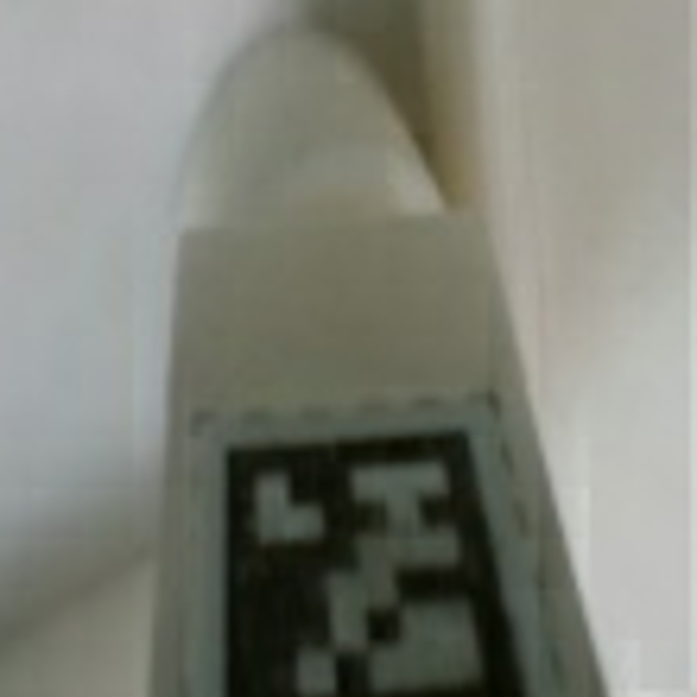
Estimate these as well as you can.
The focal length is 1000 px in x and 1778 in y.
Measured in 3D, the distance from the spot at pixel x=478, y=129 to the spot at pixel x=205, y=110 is 4.0 centimeters.
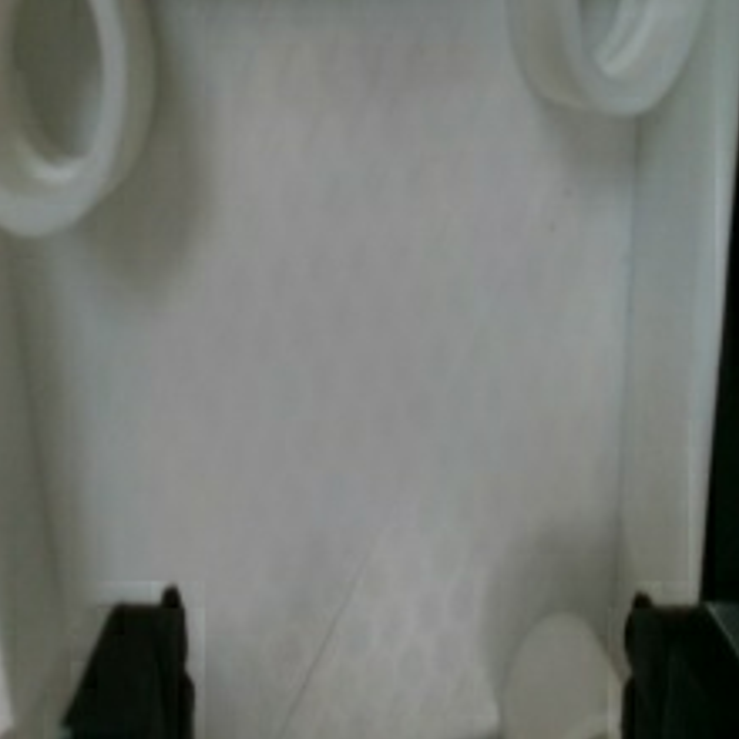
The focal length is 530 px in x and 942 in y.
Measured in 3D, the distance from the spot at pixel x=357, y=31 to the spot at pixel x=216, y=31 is 3.2 centimeters.
